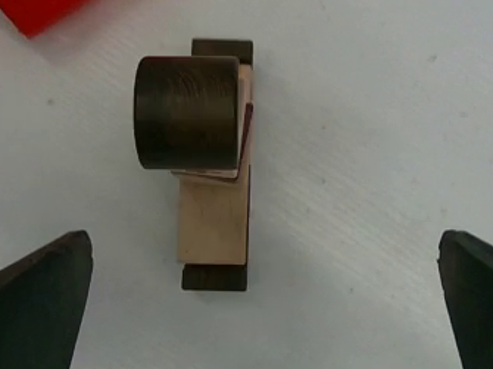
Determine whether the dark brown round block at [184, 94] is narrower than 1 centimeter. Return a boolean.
false

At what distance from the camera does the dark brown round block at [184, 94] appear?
roughly 168 millimeters

